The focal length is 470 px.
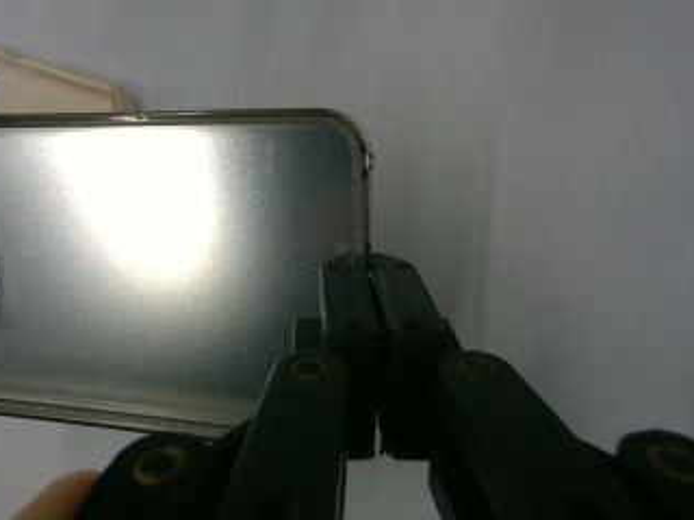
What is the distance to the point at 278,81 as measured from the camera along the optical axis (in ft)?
0.588

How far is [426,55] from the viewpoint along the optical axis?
15.7 centimetres

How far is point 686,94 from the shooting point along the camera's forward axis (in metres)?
0.127

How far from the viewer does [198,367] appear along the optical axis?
10.5 cm

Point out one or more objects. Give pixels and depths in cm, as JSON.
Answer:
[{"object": "grey case", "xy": [152, 258], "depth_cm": 10.1}]

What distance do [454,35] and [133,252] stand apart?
121 millimetres

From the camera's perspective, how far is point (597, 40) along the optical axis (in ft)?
0.452

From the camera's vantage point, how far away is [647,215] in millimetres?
124

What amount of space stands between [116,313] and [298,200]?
5.0 centimetres

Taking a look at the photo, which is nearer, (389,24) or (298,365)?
(298,365)

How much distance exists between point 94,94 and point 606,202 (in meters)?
0.222

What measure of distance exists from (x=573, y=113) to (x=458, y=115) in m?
0.032

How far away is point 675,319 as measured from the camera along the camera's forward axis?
0.384 feet

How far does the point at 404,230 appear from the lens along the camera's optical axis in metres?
0.148

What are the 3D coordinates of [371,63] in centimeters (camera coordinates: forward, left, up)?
(16.4, -0.8, 6.8)

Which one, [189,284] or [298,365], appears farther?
[189,284]

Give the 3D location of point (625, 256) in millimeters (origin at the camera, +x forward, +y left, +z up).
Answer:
(124, -71, 1)

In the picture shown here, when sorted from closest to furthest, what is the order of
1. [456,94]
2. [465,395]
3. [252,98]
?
[465,395]
[456,94]
[252,98]
